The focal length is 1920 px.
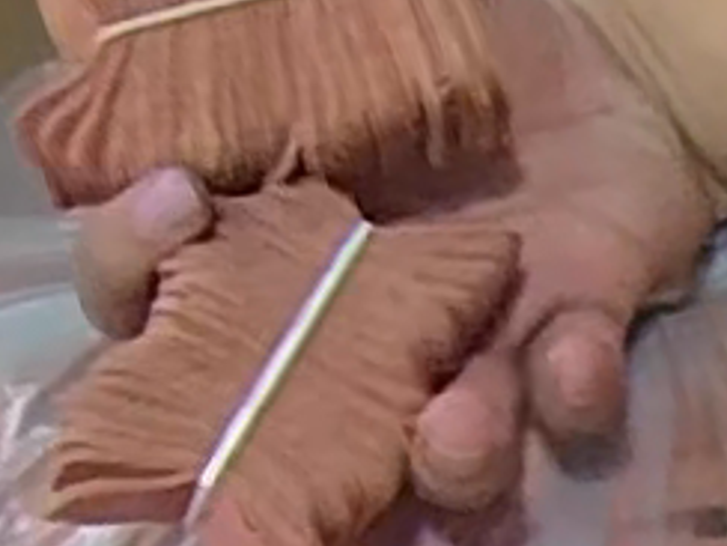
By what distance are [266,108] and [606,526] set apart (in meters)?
0.102

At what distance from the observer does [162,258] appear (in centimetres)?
34.1

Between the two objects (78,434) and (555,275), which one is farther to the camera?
(555,275)

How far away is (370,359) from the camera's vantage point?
0.328 metres

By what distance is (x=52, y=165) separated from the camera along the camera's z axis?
0.355 m

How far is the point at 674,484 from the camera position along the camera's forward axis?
1.208ft

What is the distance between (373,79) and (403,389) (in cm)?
5.7

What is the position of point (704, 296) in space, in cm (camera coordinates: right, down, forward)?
(7.4, 0.5, 41.5)

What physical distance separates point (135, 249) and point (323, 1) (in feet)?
0.185

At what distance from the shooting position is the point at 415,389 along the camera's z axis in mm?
329

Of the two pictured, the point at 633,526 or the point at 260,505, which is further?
the point at 633,526

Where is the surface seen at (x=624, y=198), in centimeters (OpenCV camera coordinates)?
(5.3, -1.5, 38.6)

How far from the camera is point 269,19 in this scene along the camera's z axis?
35.0 centimetres

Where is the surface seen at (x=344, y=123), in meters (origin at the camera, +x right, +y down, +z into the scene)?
(-0.003, -0.027, 0.344)

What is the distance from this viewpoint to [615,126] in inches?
15.92

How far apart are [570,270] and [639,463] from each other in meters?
0.040

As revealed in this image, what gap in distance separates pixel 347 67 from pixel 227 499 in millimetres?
81

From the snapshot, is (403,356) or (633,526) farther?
(633,526)

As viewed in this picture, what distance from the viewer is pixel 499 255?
1.139 feet

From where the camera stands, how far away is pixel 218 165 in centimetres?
34.6

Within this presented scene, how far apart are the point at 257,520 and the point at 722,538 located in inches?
3.82
